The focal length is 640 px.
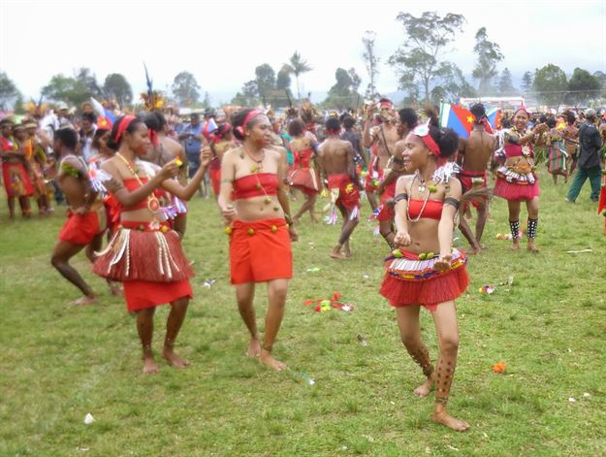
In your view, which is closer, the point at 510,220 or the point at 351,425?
the point at 351,425

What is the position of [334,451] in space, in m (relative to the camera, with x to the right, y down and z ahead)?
(0.19, 1.34, 3.85)

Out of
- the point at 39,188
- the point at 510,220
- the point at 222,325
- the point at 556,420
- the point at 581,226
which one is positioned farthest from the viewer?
the point at 39,188

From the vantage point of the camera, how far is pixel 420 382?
4746 millimetres

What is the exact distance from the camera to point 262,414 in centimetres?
436

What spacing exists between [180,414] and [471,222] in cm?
804

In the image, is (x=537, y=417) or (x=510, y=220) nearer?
(x=537, y=417)

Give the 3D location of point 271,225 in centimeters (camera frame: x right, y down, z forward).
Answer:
(-25, -2, 510)

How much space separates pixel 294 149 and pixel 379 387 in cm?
692

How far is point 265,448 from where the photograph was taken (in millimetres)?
3922

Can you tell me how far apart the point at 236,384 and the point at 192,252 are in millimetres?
5249

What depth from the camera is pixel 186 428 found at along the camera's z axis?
13.9ft

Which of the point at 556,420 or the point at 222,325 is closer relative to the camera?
the point at 556,420

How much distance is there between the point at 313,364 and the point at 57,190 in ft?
40.2

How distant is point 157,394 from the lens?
15.8 feet

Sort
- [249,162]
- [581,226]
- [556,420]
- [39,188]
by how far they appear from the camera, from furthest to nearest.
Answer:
1. [39,188]
2. [581,226]
3. [249,162]
4. [556,420]

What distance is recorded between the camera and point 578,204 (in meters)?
12.9

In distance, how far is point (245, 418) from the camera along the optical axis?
14.2 feet

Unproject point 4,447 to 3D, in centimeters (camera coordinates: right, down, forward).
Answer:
(-187, 137, 400)

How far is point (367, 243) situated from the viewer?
10.1 metres

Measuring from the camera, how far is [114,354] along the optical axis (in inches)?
223

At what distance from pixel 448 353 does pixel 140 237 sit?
97.2 inches

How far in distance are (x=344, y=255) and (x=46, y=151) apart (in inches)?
347
